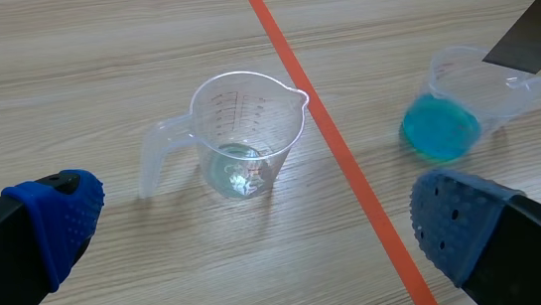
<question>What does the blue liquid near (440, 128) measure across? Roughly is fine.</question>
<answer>7 cm</answer>
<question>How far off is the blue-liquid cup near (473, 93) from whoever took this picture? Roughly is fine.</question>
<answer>42 cm</answer>
